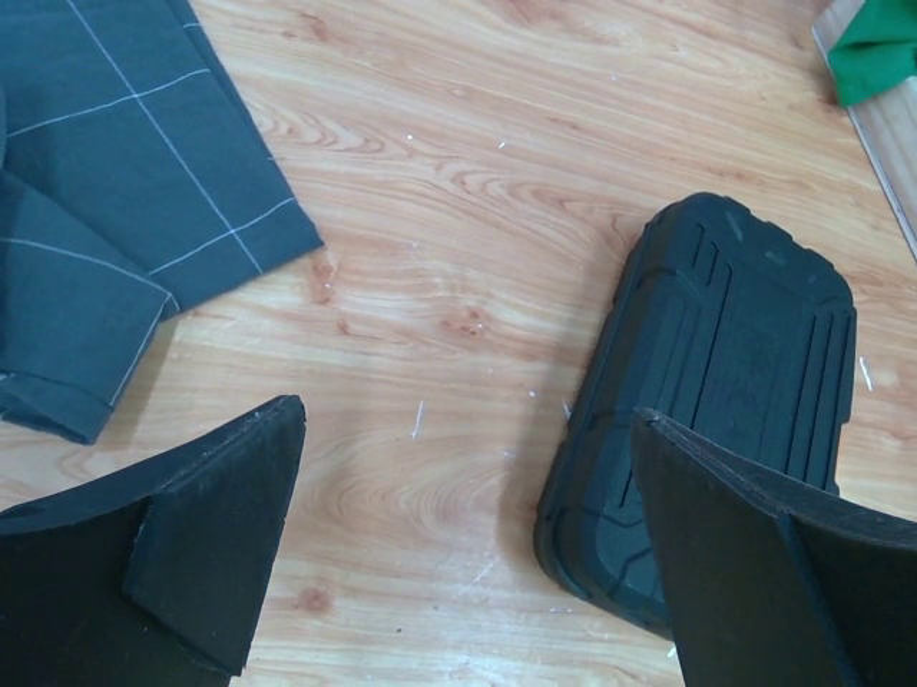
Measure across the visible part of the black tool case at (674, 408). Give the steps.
True size: about 14.1 cm
Opposite edges: (586, 376), (834, 466)
Apparent size = sqrt((834 - 586)^2 + (466 - 376)^2) = 264 px
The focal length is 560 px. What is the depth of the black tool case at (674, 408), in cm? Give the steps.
Depth = focal length * true size / apparent size = 560 * 14.1 / 264 = 29.9 cm
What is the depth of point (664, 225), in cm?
33.7
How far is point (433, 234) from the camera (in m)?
0.35
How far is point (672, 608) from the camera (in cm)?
11.7
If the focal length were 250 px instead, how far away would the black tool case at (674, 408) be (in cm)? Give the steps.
Depth = focal length * true size / apparent size = 250 * 14.1 / 264 = 13.4 cm
